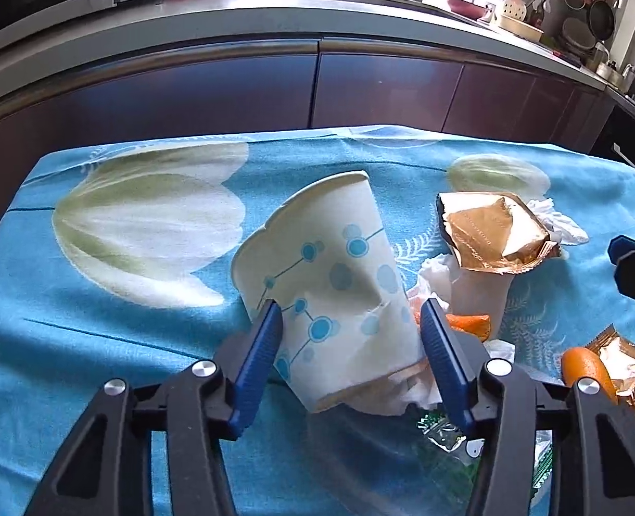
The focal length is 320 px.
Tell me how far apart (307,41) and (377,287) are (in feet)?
1.464

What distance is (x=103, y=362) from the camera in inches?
5.13

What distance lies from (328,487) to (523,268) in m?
0.153

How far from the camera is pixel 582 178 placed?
286 mm

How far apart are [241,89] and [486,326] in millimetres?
454

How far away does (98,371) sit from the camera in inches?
5.04

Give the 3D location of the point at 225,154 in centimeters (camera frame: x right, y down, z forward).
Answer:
(-7.1, -7.7, 22.9)

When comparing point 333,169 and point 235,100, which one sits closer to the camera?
point 333,169

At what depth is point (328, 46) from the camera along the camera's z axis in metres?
0.424

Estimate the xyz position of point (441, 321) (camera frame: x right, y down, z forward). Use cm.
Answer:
(4.1, 2.2, 10.1)

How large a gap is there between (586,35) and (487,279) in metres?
2.021

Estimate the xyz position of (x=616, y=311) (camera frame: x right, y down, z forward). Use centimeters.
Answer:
(25.4, 5.6, 18.3)

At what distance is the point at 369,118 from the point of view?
56.4 centimetres

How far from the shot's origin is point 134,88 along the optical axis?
1.153ft

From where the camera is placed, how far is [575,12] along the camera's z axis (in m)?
0.936

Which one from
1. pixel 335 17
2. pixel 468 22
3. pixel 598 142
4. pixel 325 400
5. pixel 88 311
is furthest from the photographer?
pixel 598 142

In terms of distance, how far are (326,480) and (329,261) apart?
0.322 ft

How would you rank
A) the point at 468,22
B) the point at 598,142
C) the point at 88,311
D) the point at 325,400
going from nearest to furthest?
the point at 325,400 < the point at 88,311 < the point at 468,22 < the point at 598,142

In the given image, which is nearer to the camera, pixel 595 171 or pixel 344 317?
pixel 344 317

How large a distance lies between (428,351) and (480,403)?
38 millimetres

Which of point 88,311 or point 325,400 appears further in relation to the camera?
point 88,311

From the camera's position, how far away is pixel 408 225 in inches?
8.59

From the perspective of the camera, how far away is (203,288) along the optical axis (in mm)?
169
